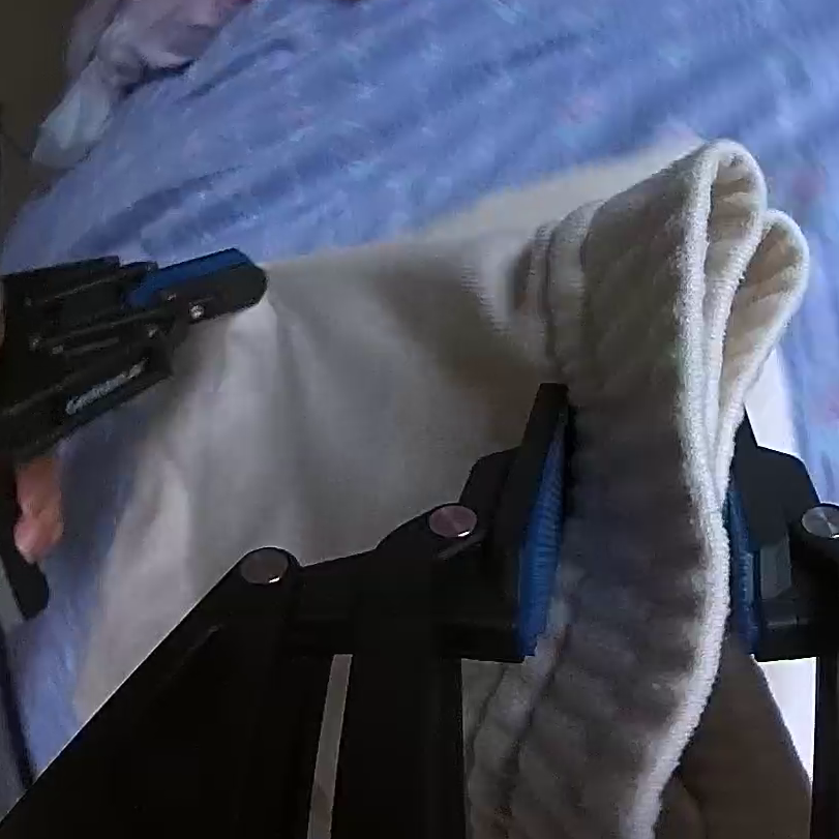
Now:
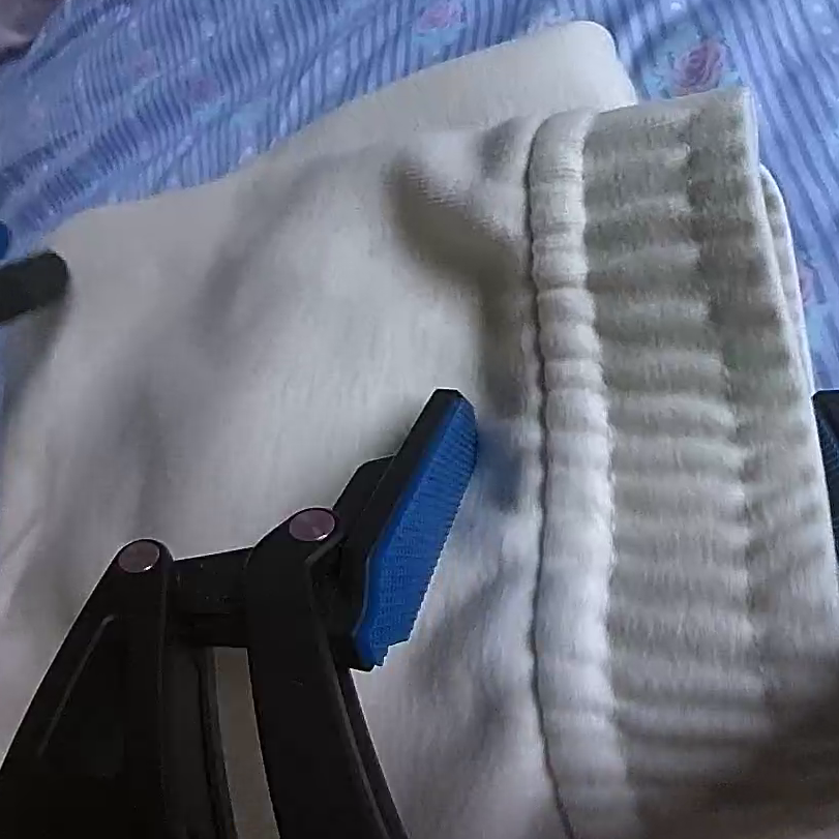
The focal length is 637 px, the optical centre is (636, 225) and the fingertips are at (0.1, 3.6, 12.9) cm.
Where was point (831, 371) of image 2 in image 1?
out of view
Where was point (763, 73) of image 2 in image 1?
out of view
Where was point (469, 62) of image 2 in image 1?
[600, 162]
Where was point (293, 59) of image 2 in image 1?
[442, 132]
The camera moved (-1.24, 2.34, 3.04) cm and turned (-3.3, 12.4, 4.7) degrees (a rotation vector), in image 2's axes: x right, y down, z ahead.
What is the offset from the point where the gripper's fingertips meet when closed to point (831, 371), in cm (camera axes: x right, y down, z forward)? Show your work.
Match in image 1: out of view, so can't triangulate
Depth by eye: about 15.3 cm
Right of the camera: about 4.9 cm
Down from the camera: about 3.7 cm
Offset = (right, down, depth) - fingertips = (4.9, 3.7, 15.3) - (0.1, 3.6, 12.9) = (4.8, 0.1, 2.4) cm
Would closing now pinch that exact spot? no
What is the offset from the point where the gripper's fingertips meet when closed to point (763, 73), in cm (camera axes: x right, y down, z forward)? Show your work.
Match in image 1: out of view, so can't triangulate
Depth by eye: about 20.6 cm
Right of the camera: about 4.3 cm
Down from the camera: about -5.1 cm
Offset = (right, down, depth) - fingertips = (4.3, -5.1, 20.6) - (0.1, 3.6, 12.9) = (4.2, -8.7, 7.7) cm
Would closing now pinch that exact spot? no
